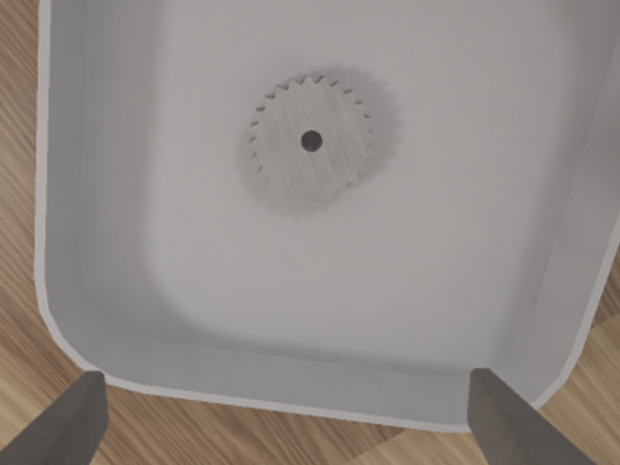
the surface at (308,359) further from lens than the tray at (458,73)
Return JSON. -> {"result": true}
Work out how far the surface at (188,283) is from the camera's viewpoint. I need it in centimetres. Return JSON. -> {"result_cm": 28}
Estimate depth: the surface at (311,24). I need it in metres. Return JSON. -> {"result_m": 0.24}
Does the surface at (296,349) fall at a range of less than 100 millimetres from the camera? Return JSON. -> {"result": false}
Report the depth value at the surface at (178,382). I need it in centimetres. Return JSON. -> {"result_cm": 25}
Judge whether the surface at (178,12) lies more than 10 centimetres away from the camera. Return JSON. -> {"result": true}
